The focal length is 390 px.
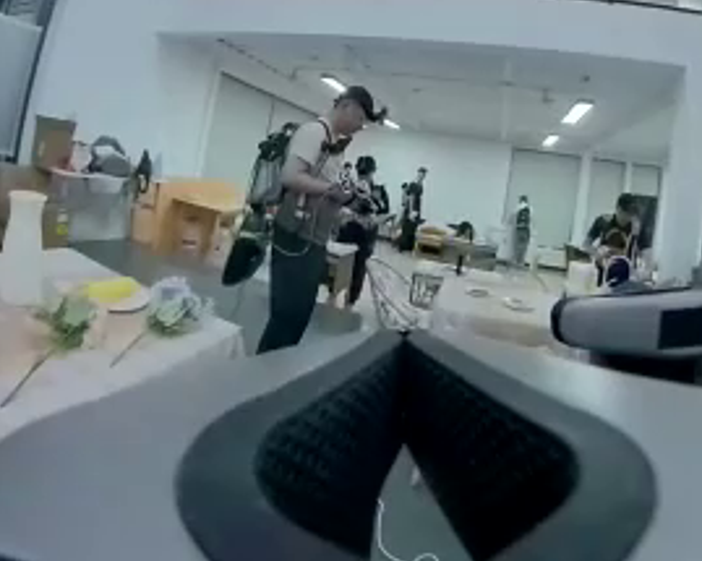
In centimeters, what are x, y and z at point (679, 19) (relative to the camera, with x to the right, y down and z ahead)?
(261.5, -183.4, 197.1)

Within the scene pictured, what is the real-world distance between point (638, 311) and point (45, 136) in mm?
4061

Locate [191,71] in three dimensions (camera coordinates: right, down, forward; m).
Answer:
(-2.148, -2.530, 4.436)

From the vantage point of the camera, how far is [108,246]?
3.910 m

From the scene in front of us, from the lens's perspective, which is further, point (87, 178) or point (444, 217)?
point (444, 217)

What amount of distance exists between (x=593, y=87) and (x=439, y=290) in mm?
3323

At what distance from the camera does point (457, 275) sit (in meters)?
3.173

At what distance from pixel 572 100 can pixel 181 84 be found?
491.5 cm

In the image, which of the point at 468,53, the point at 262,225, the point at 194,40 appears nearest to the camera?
the point at 262,225

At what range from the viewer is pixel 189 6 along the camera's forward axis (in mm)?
3557

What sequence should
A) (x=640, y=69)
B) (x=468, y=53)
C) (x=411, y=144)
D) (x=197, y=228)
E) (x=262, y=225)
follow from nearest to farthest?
(x=262, y=225)
(x=640, y=69)
(x=468, y=53)
(x=197, y=228)
(x=411, y=144)

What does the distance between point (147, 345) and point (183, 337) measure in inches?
3.65

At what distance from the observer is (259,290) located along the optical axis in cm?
393.1

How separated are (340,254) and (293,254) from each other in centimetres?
181.3

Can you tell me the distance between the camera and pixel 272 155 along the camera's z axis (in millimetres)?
1717

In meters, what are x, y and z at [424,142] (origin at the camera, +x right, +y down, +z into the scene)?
(1.148, -2.135, 5.863)

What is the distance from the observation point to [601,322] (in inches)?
7.13

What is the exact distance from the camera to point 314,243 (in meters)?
1.810

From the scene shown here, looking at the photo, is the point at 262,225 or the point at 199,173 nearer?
the point at 262,225

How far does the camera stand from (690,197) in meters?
2.292

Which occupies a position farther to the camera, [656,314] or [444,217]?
[444,217]

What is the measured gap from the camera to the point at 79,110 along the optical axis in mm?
3350

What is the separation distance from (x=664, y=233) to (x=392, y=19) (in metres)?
2.862
